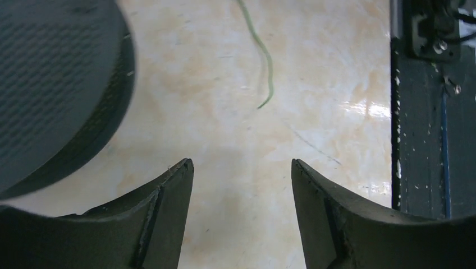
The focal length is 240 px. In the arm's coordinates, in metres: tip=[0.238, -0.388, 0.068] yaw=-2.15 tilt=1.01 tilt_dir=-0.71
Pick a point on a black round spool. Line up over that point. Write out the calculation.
Black round spool: pixel (91, 124)
Going straight down, the gripper lands at: (228, 165)
Error right in the picture ≈ -0.084 m
Error up in the picture ≈ 0.023 m
Picture right, in the arm's axes = (cos(yaw), sin(yaw)) = (cos(-2.15), sin(-2.15)) = (-0.547, -0.837)
Picture up, in the arm's axes = (-sin(yaw), cos(yaw)) = (0.837, -0.547)
Move = error right × picture right + error up × picture up = -0.084 × (-0.547, -0.837) + 0.023 × (0.837, -0.547) = (0.065, 0.058) m
Goal = tip + move = (0.238, -0.388) + (0.065, 0.058) = (0.303, -0.330) m
Length of the move = √(0.065² + 0.058²) = 0.087 m
Lined up already (within 0.02 m)? 0.087 ≥ 0.02, so no
